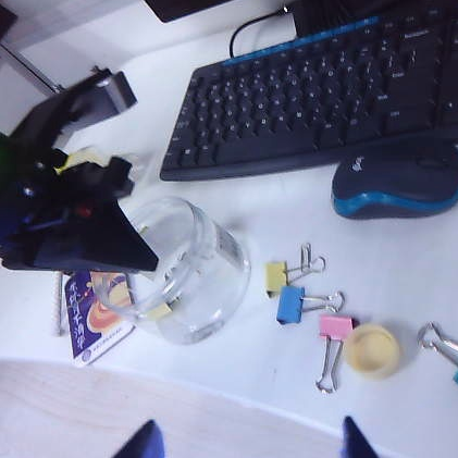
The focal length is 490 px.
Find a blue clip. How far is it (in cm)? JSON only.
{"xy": [292, 305], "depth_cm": 35.0}
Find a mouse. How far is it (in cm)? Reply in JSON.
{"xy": [403, 178], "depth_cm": 32.9}
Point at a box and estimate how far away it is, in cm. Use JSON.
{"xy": [181, 272], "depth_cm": 35.0}
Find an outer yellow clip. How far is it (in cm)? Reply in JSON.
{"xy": [275, 279], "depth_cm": 37.1}
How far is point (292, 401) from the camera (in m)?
0.319
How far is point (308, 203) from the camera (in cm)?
40.8
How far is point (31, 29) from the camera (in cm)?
79.2
